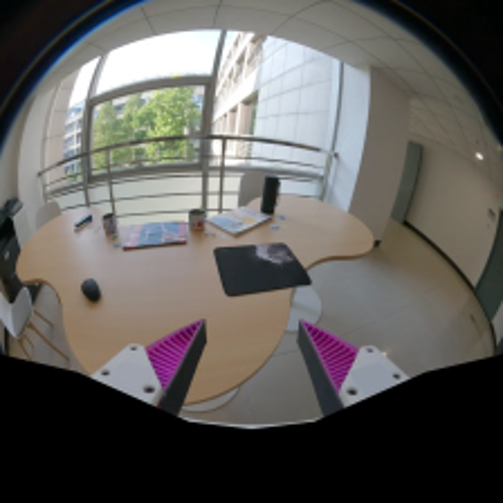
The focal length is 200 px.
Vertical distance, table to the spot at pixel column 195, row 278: 0.0 cm
